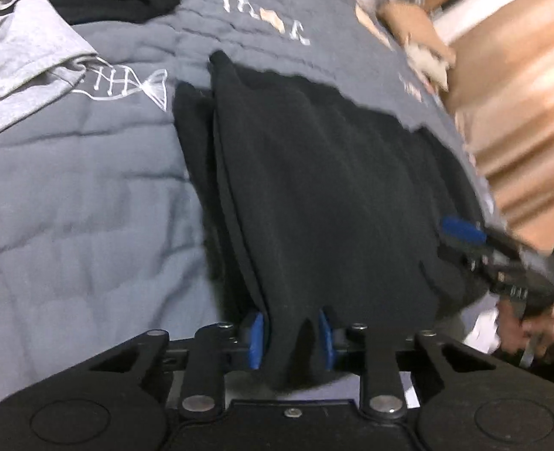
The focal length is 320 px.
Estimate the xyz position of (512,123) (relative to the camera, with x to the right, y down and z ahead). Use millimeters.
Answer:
(1196, -536, 1253)

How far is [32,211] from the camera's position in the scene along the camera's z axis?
0.146 m

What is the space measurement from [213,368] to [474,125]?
1831 millimetres

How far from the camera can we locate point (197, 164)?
233 mm

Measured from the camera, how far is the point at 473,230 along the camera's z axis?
0.318 m

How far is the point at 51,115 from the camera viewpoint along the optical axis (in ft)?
0.571

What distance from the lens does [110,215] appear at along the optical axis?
179 mm

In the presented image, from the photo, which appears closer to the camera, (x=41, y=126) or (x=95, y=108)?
(x=41, y=126)

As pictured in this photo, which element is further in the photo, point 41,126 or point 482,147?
point 482,147

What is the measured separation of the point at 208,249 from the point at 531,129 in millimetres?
1679

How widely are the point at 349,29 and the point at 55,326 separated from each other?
905 millimetres

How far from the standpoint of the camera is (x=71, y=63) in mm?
183

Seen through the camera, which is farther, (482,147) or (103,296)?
(482,147)

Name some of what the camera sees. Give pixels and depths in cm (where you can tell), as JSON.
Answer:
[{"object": "light grey T-shirt", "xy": [6, 76]}, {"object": "grey quilted bedspread", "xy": [70, 218], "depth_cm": 16.1}, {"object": "black fleece garment", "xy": [327, 192]}]

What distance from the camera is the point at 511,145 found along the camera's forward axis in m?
1.256

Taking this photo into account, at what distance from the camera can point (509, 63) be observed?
1.203 meters

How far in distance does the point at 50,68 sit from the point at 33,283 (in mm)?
156

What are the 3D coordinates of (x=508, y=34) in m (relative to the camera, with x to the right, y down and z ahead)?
(1.262, -1.084, 1.177)
